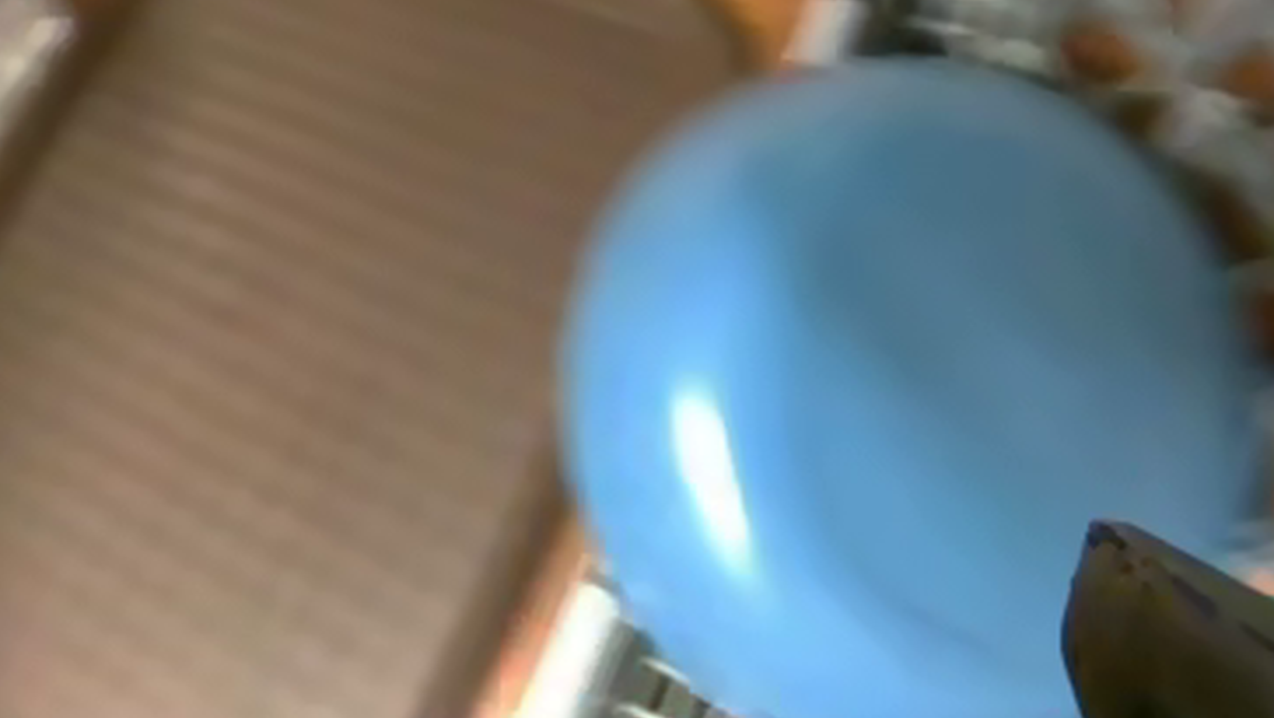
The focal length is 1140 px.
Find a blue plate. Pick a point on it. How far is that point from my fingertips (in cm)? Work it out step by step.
Where the fingertips would meet: pixel (487, 628), depth ≈ 9.5 cm
Blue plate: pixel (908, 362), depth ≈ 27.6 cm
Ahead = object depth − fingertip depth = 27.6 − 9.5 = 18.1 cm
Right of the fingertips ≈ 10.2 cm
Down from the fingertips ≈ 0.2 cm
Distance = √(ahead² + right² + down²) = √(18.1² + 10.2² + 0.2²) = 20.8 cm
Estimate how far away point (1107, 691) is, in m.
0.084
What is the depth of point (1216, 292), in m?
0.300
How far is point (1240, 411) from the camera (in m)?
0.297
